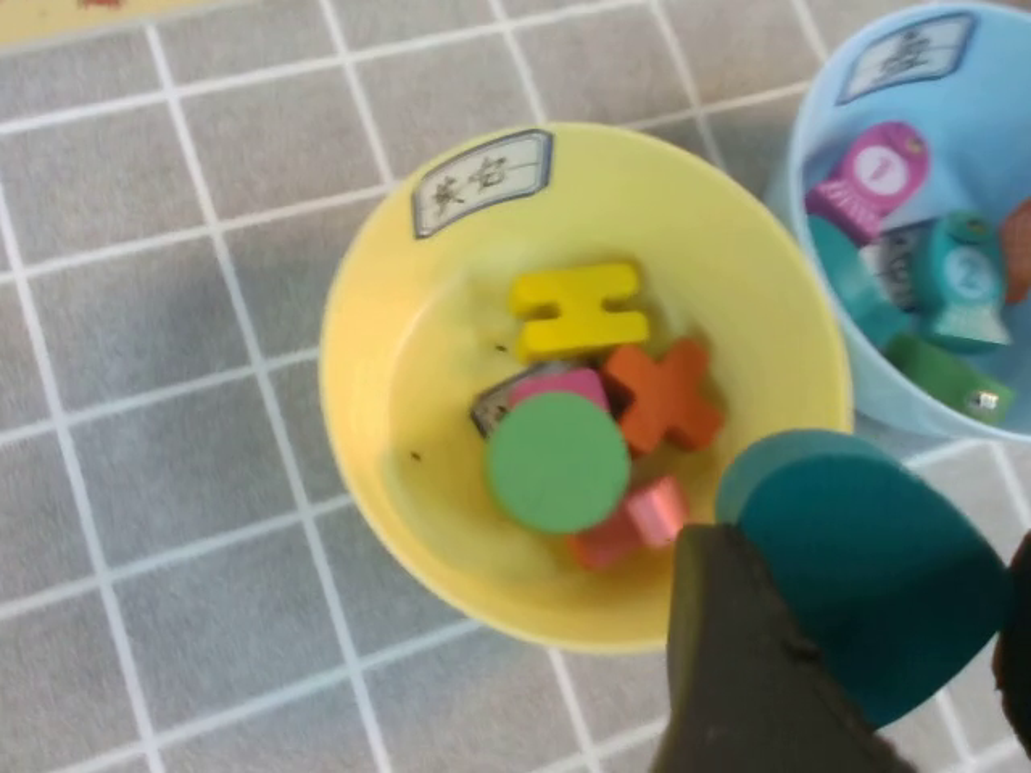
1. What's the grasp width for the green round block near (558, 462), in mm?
34mm.
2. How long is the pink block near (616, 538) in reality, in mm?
16mm.
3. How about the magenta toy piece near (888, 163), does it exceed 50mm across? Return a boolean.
False
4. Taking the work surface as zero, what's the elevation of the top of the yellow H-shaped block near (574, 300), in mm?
15mm.
